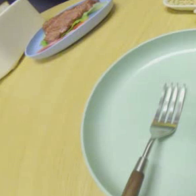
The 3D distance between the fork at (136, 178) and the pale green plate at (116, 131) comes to 69mm.
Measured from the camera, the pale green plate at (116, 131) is 203mm away.
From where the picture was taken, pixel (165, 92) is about 200mm away.
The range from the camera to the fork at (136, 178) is 141mm.
